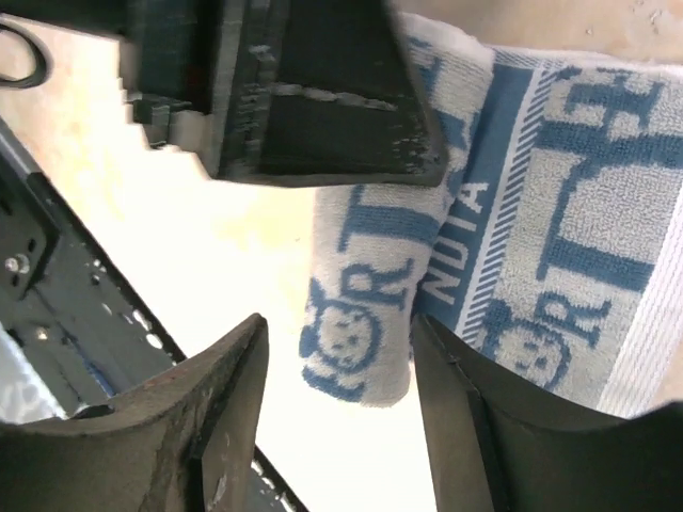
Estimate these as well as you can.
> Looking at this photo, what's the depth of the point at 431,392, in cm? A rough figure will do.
12 cm
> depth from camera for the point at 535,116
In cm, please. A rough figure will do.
15 cm
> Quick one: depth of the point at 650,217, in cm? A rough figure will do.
14 cm
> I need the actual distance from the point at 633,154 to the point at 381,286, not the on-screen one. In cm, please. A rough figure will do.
9 cm
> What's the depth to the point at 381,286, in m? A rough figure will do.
0.16 m
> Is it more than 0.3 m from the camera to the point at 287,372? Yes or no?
no
